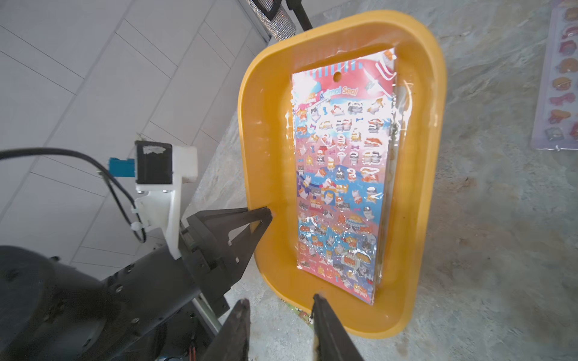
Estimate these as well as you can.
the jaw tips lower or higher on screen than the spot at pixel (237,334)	Higher.
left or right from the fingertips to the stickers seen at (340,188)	Right.
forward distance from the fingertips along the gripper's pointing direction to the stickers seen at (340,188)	11.9 cm.
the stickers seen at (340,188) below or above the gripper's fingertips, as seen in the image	Above.
